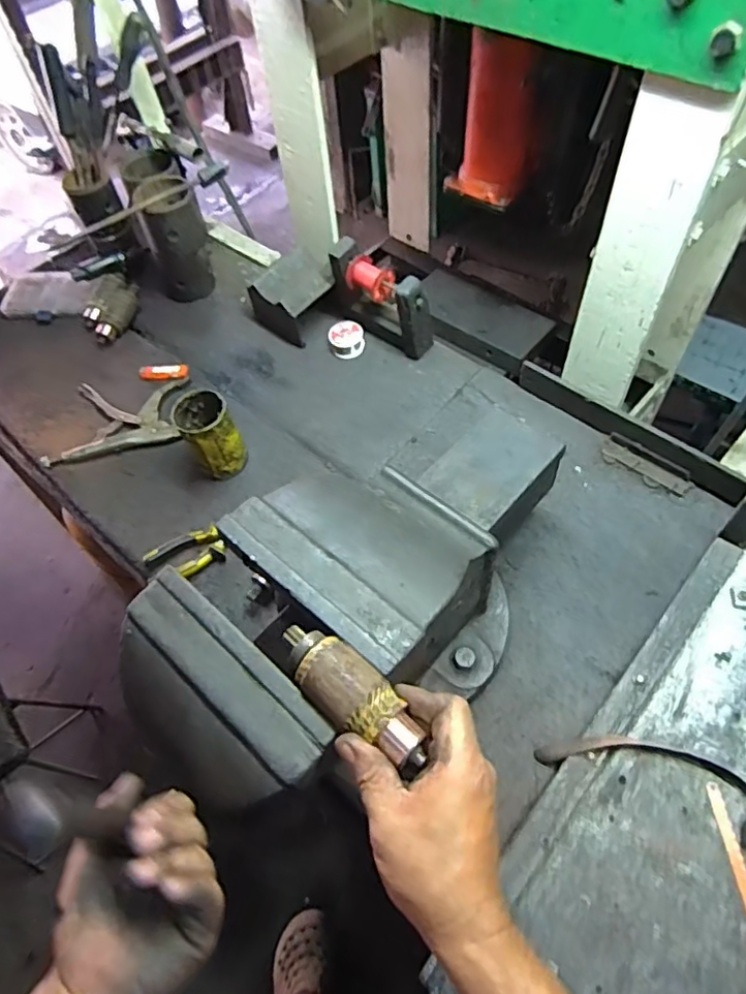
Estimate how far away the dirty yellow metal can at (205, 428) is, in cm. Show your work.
Edges: (187, 393), (237, 475)
Actual size: about 13.7 cm
Size in pixels = sqrt((237 - 187)^2 + (475 - 393)^2) = 96 px
Focal length: about 600 px
Depth = focal length * actual size / size in pixels = 600 * 13.7 / 96 = 85.6 cm
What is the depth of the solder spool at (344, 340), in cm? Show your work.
Edges: (346, 320), (346, 359)
Actual size: about 6.5 cm
Size in pixels = 359 - 320 = 39 px
Depth = focal length * actual size / size in pixels = 600 * 6.5 / 39 = 100.0 cm
